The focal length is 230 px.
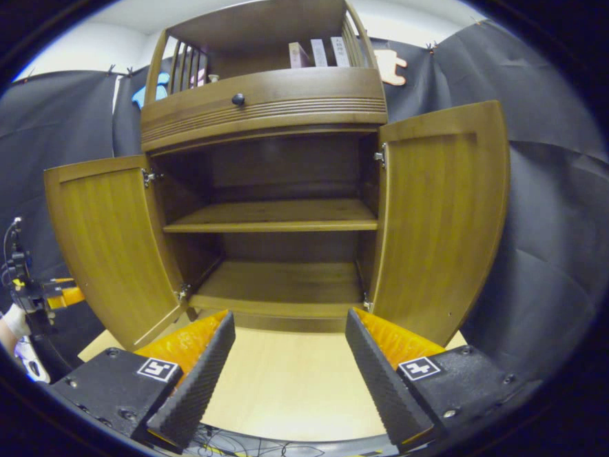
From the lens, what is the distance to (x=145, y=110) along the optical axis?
368 mm

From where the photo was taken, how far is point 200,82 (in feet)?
2.109

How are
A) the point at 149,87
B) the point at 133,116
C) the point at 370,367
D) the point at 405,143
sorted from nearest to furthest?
the point at 370,367 → the point at 405,143 → the point at 149,87 → the point at 133,116

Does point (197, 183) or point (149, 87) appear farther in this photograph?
point (197, 183)

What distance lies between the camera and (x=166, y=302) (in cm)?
50.7

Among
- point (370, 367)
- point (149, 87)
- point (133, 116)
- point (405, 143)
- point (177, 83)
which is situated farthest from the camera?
point (133, 116)

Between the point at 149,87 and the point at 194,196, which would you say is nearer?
the point at 149,87

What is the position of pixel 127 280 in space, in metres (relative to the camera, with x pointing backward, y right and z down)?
(-0.380, -0.414, 0.140)

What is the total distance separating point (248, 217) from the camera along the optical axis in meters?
0.564

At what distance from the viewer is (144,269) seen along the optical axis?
17.33 inches

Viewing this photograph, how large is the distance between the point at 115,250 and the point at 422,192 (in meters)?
0.605

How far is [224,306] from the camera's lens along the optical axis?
1.928 feet

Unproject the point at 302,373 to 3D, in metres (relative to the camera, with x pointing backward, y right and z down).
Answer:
(-0.435, 0.002, 0.408)

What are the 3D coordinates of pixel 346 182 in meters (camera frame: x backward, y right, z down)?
(-0.773, 0.154, -0.190)

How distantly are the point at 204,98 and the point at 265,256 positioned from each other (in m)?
0.687

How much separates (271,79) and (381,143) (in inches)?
10.65

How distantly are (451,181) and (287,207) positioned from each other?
0.504 m

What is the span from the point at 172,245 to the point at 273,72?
0.581m

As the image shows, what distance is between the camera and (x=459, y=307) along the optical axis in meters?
0.187

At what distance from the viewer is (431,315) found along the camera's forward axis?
0.247 m

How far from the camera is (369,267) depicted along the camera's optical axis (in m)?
0.555

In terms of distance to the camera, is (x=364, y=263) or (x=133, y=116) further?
(x=133, y=116)

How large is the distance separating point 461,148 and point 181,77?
815 millimetres
